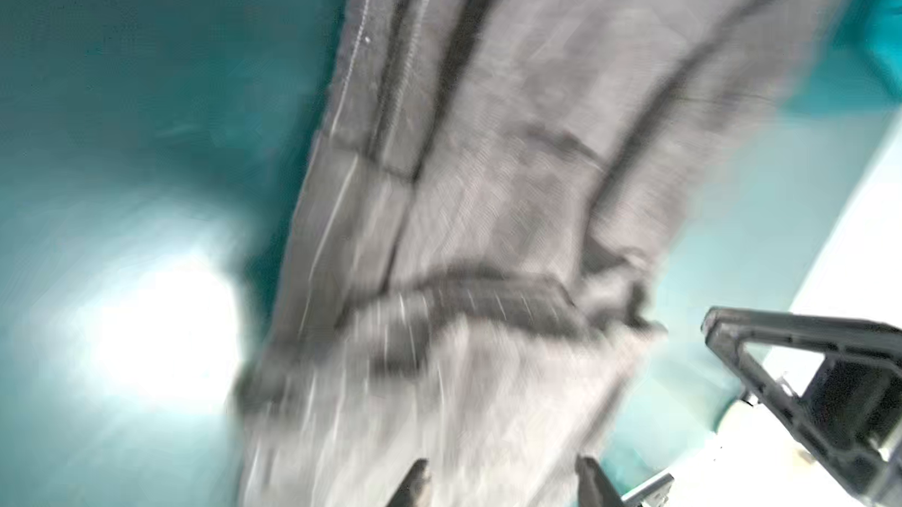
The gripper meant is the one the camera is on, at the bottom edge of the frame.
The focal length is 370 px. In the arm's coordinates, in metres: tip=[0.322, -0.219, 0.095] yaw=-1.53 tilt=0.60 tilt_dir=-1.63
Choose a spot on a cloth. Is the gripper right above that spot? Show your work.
Cloth: pixel (570, 80)
Spot straight below the gripper: (383, 315)
Gap right in the picture ≈ 0.072 m
Gap up in the picture ≈ 0.082 m
Picture right, in the arm's axes = (cos(yaw), sin(yaw)) = (cos(-1.53), sin(-1.53)) = (0.041, -0.999)
Picture up, in the arm's axes = (-sin(yaw), cos(yaw)) = (0.999, 0.041)
Move = gap right × picture right + gap up × picture up = 0.072 × (0.041, -0.999) + 0.082 × (0.999, 0.041) = (0.085, -0.069) m
New position = tip + move = (0.322, -0.219) + (0.085, -0.069) = (0.407, -0.288) m
Length of the move = √(0.085² + (-0.069)²) = 0.109 m
Lined up (within 0.02 m)? 0.109 ≥ 0.02, so no
